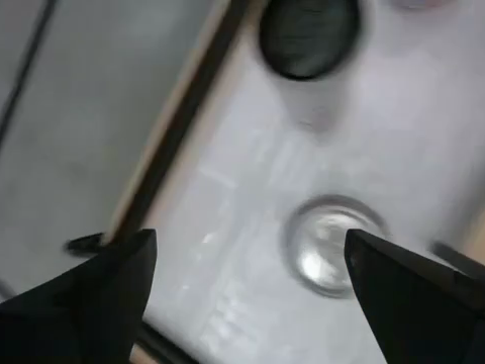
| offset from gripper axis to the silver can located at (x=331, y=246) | 9.5 centimeters to the right, 10.1 centimeters down. |
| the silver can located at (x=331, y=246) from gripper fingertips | 21.9 centimeters. |
